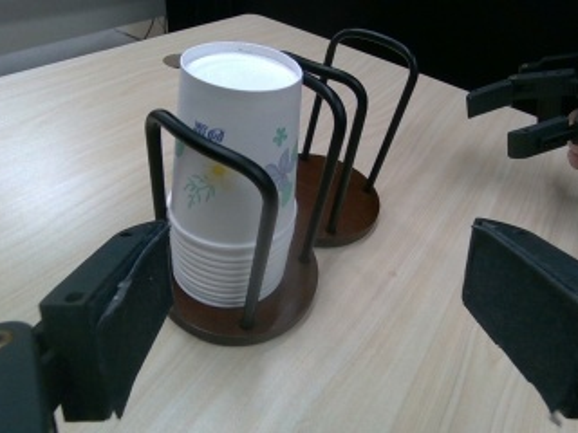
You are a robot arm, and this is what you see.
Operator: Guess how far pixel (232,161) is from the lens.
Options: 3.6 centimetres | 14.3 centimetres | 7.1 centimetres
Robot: 14.3 centimetres
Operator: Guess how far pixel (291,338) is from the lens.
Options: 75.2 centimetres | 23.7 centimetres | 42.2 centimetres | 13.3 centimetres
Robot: 23.7 centimetres
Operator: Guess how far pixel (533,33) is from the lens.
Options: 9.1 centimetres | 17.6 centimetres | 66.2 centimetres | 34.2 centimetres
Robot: 66.2 centimetres
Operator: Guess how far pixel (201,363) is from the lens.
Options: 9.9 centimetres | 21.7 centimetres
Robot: 21.7 centimetres
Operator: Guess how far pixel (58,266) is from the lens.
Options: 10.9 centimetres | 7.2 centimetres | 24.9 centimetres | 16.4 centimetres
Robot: 24.9 centimetres
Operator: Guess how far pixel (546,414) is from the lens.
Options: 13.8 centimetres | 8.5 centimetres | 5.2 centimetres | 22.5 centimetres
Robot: 22.5 centimetres
